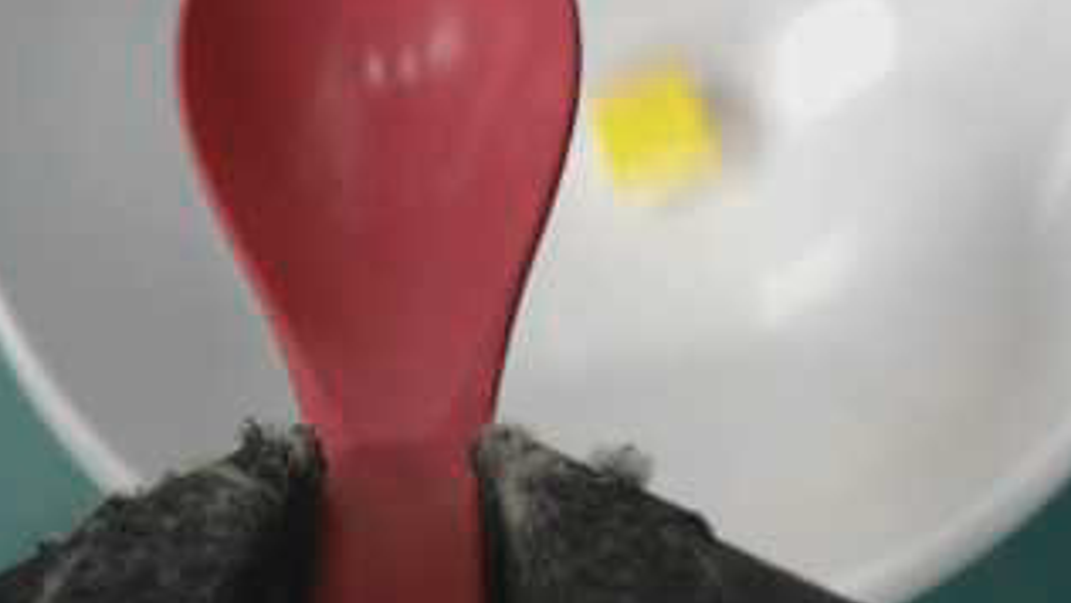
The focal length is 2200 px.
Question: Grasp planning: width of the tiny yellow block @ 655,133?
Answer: 0.015m.

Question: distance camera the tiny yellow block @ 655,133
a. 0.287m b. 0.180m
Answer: a.

